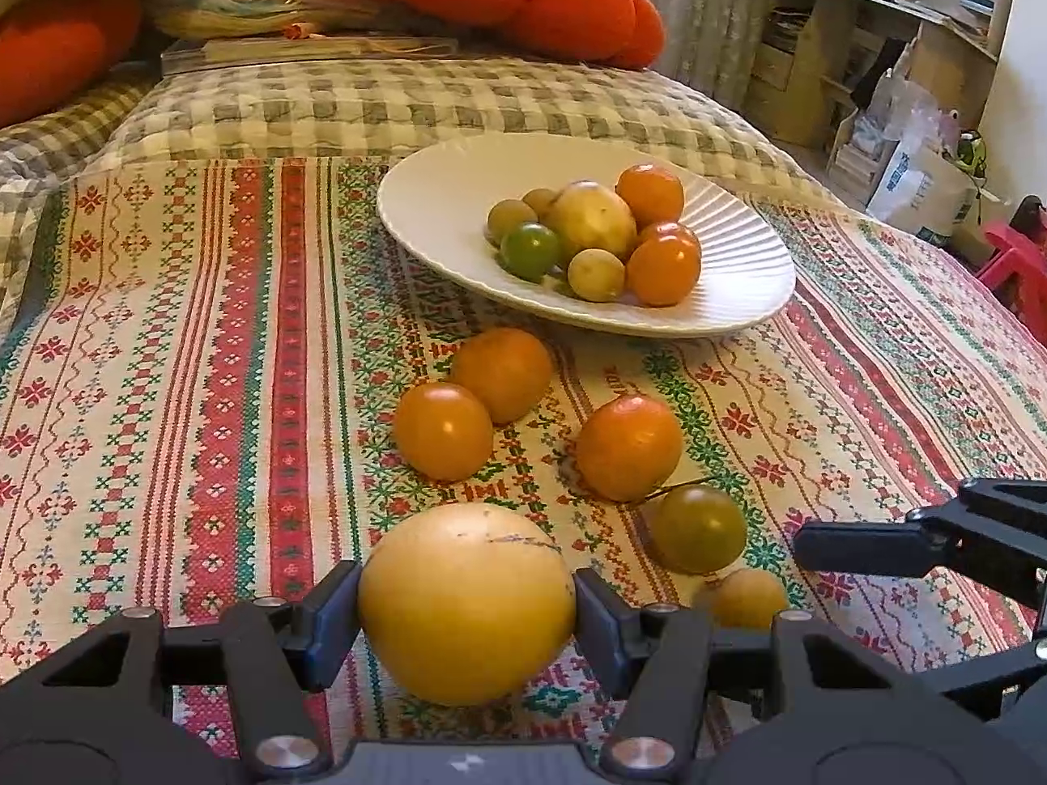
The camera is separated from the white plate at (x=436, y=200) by 30.2cm.
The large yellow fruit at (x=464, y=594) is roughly 4.8cm across.
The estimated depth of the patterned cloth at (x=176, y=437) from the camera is 22.0cm.
